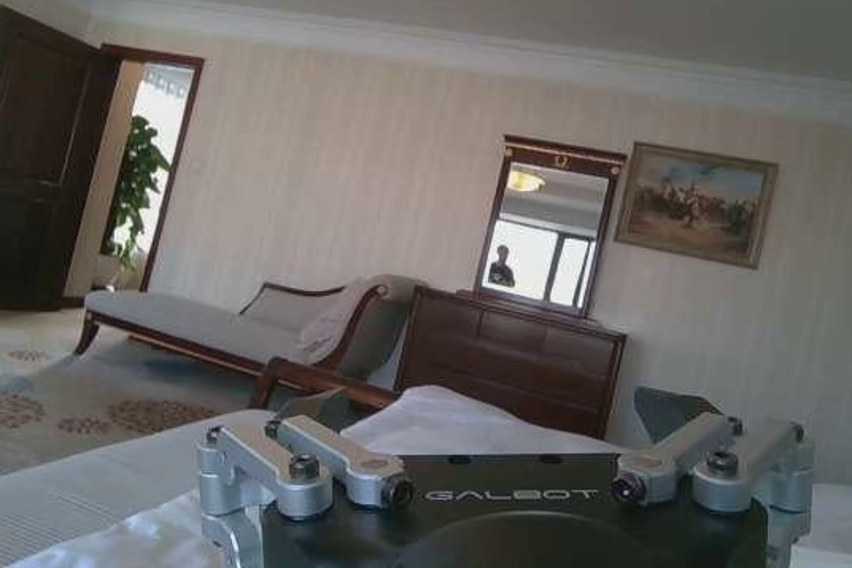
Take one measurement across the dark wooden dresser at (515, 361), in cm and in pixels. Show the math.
True span ≈ 111.0 cm
Edge pixels: (405, 336), (616, 384)
Span in pixels = sqrt((616 - 405)^2 + (384 - 336)^2) = 216 px
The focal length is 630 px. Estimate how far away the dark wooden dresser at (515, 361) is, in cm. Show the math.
Distance = focal length * true span / span in pixels = 630 * 111.0 / 216 = 323.8 cm
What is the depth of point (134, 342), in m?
4.14
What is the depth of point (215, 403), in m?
3.24
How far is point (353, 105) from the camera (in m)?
4.04
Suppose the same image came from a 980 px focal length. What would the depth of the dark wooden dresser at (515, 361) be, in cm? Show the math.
Distance = focal length * true span / span in pixels = 980 * 111.0 / 216 = 503.6 cm
